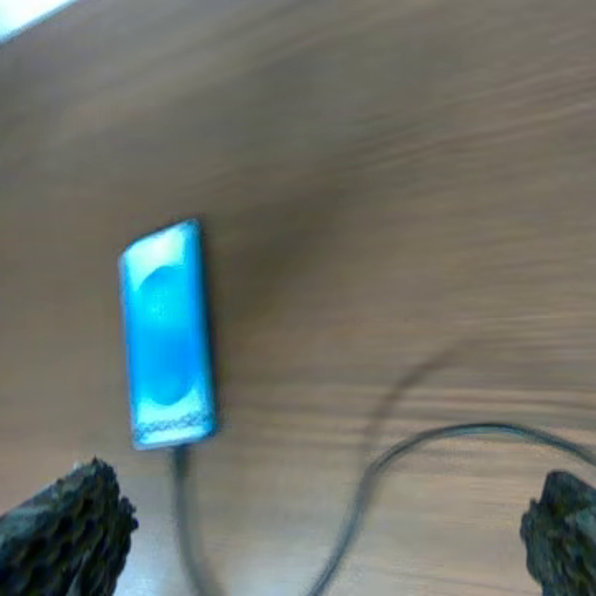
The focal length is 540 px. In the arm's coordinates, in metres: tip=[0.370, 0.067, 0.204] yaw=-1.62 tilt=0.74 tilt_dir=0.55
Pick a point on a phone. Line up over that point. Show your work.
Phone: at (163, 267)
Where the gripper would land: (522, 421)
Offset right in the image ~ -0.253 m
Offset up in the image ~ 0.106 m
Image right, in the arm's axes = (cos(yaw), sin(yaw)) = (cos(-1.62), sin(-1.62)) = (-0.049, -0.999)
Image up, in the arm's axes = (-sin(yaw), cos(yaw)) = (0.999, -0.049)
Move = offset right * image right + offset up * image up = -0.253 * (-0.049, -0.999) + 0.106 * (0.999, -0.049) = (0.118, 0.248) m
New position = tip + move = (0.370, 0.067) + (0.118, 0.248) = (0.488, 0.315) m
Distance to move = sqrt(0.118**2 + 0.248**2) = 0.275 m
Already lined up (within 0.02 m)? 0.275 >= 0.02, so no
